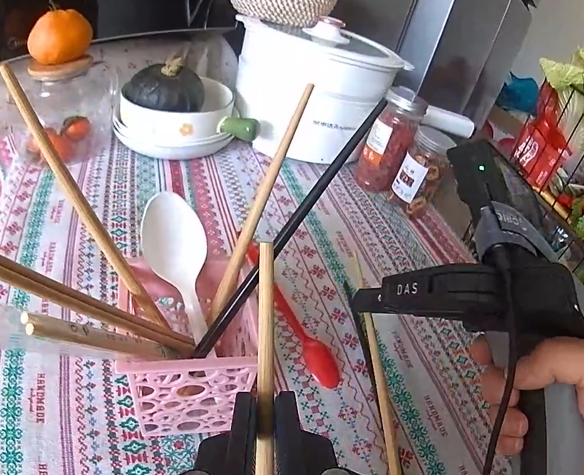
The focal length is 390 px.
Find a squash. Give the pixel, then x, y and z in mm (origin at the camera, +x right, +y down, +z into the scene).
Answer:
(164,89), at (-151, -187, 434)

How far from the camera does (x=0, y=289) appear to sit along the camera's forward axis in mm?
272

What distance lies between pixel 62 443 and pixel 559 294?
307mm

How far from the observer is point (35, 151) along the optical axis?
413 millimetres

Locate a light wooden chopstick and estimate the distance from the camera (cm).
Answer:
(266, 315), 14.9 cm

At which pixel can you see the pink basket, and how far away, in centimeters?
(184, 390), 19.4 centimeters

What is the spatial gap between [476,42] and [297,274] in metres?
0.82

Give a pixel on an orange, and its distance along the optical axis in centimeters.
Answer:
[58, 39], 34.9 centimeters

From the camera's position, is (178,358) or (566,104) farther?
(566,104)

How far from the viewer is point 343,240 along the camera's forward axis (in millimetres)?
447

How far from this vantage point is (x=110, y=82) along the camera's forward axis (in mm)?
481

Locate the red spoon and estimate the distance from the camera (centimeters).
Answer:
[302, 333], 32.5 centimeters

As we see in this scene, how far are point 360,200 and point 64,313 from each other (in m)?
0.39

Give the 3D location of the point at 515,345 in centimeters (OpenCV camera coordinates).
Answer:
(10.6, 4.6, 15.4)

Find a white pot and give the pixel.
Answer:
(316, 78)

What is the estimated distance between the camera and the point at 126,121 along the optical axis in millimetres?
447

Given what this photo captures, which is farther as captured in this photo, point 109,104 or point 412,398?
point 109,104

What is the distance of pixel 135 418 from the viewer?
0.760 ft

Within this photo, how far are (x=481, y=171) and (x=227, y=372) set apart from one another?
0.18 metres

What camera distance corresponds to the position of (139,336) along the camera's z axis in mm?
181

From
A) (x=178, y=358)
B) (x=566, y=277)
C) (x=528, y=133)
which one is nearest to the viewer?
(x=566, y=277)

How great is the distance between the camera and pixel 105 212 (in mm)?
380

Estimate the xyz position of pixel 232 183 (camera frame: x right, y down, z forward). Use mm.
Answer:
(-73, -68, 477)
